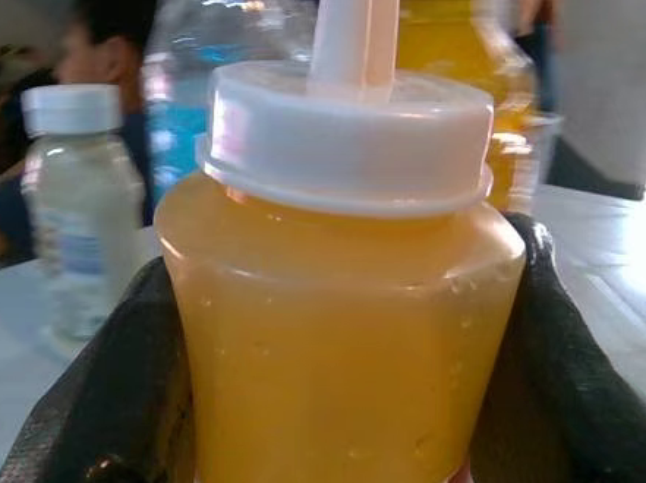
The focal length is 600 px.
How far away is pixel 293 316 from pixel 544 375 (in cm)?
2.7

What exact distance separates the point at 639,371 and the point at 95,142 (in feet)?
0.980

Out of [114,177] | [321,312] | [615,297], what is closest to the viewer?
[321,312]

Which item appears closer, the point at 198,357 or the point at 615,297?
the point at 198,357

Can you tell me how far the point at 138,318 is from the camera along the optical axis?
0.069 meters

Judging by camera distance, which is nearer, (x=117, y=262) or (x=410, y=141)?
(x=410, y=141)

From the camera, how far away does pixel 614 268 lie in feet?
1.462

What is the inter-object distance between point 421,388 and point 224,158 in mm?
34

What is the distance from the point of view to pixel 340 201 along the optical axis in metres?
0.062

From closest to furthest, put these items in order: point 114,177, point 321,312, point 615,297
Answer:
point 321,312 → point 114,177 → point 615,297

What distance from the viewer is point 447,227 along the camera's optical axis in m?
0.068

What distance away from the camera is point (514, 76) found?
0.469 feet

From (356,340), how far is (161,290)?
0.026 m

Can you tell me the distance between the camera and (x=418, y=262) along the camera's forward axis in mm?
63

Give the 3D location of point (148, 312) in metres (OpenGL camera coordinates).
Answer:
(-0.021, -0.008, -0.069)

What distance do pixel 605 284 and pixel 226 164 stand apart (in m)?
0.408

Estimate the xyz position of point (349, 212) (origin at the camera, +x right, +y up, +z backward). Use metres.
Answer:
(0.003, 0.003, -0.062)

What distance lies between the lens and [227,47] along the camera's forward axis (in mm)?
183

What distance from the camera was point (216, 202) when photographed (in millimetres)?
70

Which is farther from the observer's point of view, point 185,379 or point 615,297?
point 615,297

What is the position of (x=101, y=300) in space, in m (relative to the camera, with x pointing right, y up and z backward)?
(-0.110, -0.029, -0.288)

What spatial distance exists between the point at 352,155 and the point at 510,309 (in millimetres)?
28

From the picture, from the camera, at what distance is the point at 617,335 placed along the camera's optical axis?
1.167 ft
